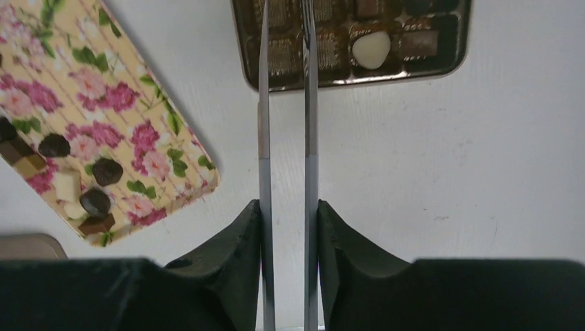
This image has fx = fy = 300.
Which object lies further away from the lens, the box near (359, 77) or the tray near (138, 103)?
I'd go with the tray.
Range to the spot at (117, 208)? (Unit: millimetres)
Around 371 millimetres.
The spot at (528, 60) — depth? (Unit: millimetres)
Somewhere near 285 millimetres.
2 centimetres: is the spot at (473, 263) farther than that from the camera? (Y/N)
Y.
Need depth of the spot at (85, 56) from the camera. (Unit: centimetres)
Somewhere near 30.0 centimetres.
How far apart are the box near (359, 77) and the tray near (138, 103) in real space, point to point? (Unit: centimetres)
Best guess: 23.1 centimetres.
